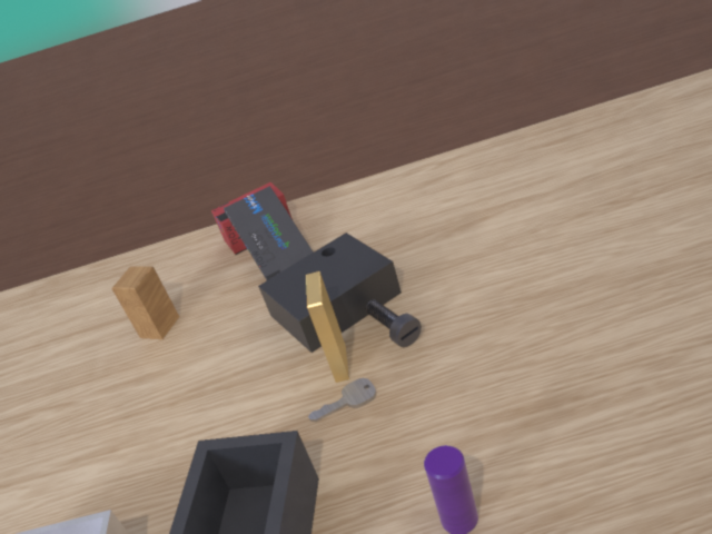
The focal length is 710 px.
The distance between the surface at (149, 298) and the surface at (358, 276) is 16.7 centimeters.
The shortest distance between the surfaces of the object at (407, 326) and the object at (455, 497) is 12.6 centimeters.
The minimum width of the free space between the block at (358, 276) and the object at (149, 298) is 8.4 centimeters.
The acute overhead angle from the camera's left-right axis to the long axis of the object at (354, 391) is 25°.
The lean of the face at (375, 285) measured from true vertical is 0°.
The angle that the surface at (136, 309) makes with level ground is 90°.
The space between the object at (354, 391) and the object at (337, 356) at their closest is 0.6 centimeters.
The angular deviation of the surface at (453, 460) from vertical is 90°.
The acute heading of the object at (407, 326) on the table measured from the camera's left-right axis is 54°.
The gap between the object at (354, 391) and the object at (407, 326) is 3.2 centimeters.
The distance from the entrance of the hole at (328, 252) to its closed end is 0.6 centimeters.
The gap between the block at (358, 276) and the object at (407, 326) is 0.7 centimeters.
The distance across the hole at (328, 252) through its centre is 1.2 centimeters.
